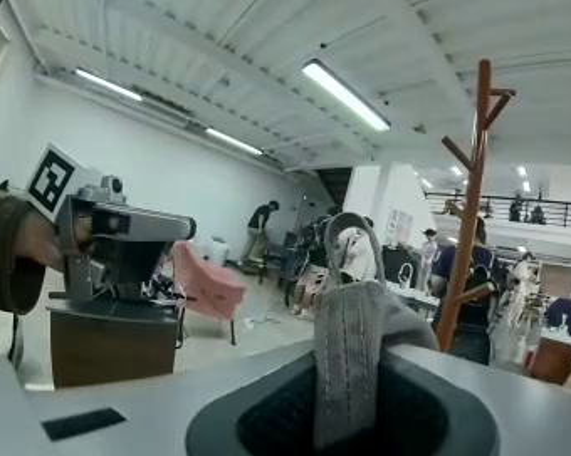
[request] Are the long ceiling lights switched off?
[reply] No, they're lit.
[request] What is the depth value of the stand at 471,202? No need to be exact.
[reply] 0.4 meters
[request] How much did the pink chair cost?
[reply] Can't tell from the photo.
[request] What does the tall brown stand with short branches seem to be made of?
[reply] It seems to be made of wood.
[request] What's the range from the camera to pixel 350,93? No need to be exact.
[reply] 2.1 meters
